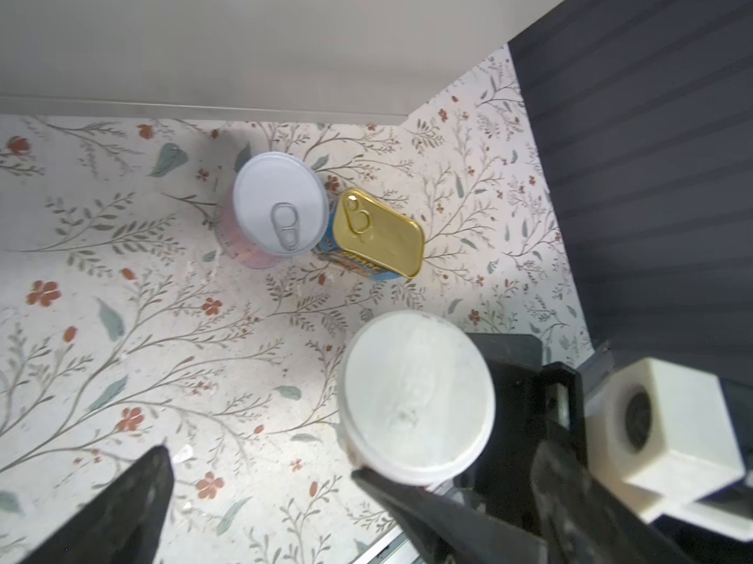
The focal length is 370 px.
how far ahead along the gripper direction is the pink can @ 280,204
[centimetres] 19.7
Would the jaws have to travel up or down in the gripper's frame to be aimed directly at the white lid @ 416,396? down
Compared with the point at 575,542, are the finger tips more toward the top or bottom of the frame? Top
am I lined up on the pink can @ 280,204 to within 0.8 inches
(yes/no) No
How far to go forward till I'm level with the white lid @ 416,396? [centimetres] 4.8
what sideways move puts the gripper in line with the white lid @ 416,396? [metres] right: 0.028
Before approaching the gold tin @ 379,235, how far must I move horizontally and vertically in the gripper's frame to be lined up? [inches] right: 1.2, down: 1.8
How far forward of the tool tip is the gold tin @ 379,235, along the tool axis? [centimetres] 24.4
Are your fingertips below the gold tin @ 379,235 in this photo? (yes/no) Yes
